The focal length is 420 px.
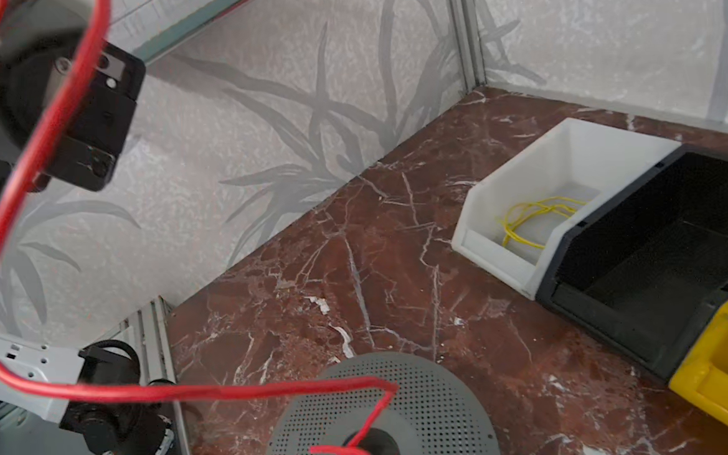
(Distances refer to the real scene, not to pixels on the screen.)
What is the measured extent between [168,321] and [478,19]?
0.745m

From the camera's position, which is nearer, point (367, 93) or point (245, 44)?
point (245, 44)

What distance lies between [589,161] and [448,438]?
1.195 feet

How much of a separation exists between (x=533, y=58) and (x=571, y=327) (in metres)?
0.500

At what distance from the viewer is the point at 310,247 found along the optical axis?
68.8cm

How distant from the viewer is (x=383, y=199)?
2.336 feet

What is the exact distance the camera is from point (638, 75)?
2.184 ft

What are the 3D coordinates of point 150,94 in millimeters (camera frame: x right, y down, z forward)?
(-335, -194, 636)

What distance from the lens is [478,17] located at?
84.1 cm

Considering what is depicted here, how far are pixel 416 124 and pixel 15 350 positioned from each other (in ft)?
2.508

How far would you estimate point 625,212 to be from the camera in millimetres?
442

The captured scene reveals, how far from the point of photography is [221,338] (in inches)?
23.63

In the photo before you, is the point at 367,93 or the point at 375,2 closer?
the point at 375,2

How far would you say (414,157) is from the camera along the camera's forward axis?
0.767 m

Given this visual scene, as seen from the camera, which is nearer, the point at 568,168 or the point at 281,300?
the point at 568,168

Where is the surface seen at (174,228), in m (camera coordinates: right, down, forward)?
(-0.347, 0.002, 0.722)

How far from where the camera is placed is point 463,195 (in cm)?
65.0

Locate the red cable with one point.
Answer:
[192, 391]
